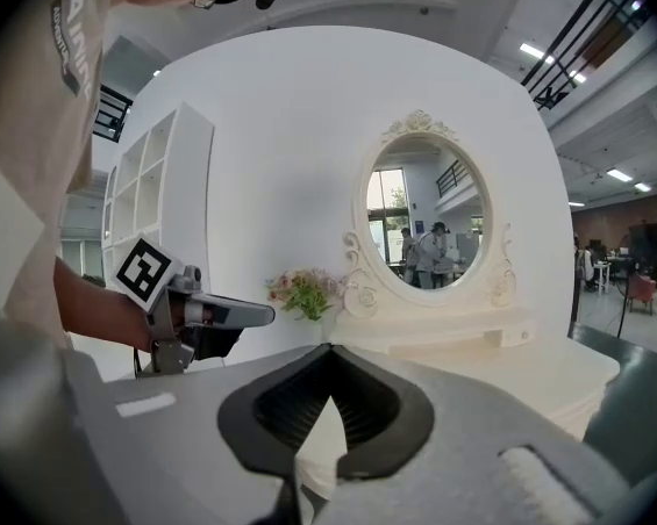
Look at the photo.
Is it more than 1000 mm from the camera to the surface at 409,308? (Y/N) N
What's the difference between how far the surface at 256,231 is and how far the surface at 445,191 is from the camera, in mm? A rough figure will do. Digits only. 155
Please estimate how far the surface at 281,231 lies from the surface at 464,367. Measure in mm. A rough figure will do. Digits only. 771
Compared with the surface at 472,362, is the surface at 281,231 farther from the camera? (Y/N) Y
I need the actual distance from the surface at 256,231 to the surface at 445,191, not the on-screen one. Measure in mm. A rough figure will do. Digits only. 771
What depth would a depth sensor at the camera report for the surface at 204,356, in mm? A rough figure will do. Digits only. 200
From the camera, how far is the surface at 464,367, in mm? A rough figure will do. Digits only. 372
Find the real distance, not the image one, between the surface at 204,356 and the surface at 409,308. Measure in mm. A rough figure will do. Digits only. 576
